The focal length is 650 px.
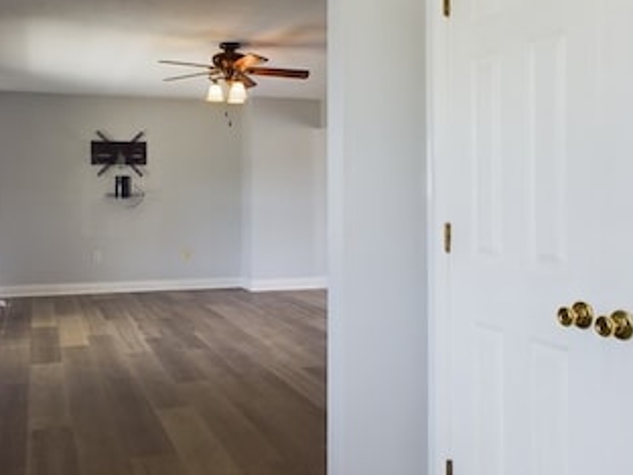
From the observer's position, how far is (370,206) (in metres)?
2.12

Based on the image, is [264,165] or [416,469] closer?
[416,469]

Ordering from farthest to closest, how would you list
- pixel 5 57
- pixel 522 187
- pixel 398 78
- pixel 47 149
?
pixel 47 149, pixel 5 57, pixel 398 78, pixel 522 187

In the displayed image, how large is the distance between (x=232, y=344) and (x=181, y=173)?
334 centimetres

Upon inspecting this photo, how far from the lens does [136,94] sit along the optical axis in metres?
7.61

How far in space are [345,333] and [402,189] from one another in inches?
19.7

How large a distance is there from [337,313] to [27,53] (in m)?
4.57

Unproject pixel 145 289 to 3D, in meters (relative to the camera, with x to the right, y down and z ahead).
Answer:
(-2.15, 0.63, 8.07)

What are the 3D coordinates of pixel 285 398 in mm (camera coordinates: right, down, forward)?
(-201, 956, 4004)

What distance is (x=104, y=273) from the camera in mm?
7878

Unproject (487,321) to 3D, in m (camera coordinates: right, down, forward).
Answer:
(0.49, 0.24, 1.97)

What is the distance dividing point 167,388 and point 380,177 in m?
2.61

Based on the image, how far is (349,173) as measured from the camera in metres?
2.09

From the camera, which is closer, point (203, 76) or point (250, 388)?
point (250, 388)

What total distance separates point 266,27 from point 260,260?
392cm

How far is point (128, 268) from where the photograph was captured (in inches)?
314

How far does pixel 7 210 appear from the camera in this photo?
289 inches

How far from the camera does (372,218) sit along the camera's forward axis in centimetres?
213

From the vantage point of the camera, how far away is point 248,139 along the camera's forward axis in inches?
321

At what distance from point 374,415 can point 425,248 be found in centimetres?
56

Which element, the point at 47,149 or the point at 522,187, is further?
the point at 47,149

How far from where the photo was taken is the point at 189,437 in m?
3.36

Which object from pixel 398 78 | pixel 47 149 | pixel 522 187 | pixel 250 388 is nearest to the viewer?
pixel 522 187
